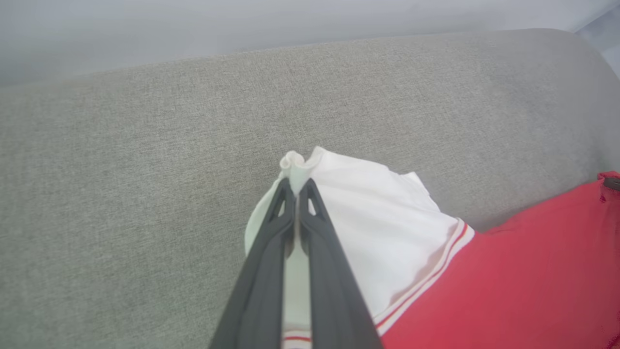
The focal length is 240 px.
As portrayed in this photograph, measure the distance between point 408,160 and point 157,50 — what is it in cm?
40.0

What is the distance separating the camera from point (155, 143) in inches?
7.54

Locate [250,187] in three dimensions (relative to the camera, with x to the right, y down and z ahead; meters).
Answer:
(-0.047, 0.017, 0.192)

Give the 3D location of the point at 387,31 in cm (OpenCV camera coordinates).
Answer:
(15.9, -27.1, 47.3)

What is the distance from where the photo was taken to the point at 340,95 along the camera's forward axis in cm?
24.1

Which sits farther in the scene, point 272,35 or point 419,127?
point 272,35

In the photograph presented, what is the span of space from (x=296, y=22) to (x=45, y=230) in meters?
0.410

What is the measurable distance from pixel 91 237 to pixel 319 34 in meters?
0.435

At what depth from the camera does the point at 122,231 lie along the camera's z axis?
165 mm

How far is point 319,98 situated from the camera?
0.235 meters

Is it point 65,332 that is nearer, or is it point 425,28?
point 65,332

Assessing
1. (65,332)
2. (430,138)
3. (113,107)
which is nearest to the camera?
(65,332)

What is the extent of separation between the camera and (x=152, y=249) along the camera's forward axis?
0.542 ft

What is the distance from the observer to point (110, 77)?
208 mm

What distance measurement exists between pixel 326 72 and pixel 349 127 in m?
0.067

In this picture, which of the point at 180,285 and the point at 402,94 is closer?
the point at 180,285

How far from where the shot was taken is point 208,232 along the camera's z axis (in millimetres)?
175

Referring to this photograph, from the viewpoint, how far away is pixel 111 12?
0.991 ft

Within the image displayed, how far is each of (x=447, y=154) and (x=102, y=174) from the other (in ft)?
0.998

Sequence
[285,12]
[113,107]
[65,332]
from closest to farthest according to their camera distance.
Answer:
[65,332]
[113,107]
[285,12]

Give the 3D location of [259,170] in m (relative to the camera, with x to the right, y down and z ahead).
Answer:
(-0.041, 0.004, 0.198)

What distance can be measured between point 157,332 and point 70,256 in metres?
0.079

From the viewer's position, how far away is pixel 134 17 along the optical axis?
31.7cm
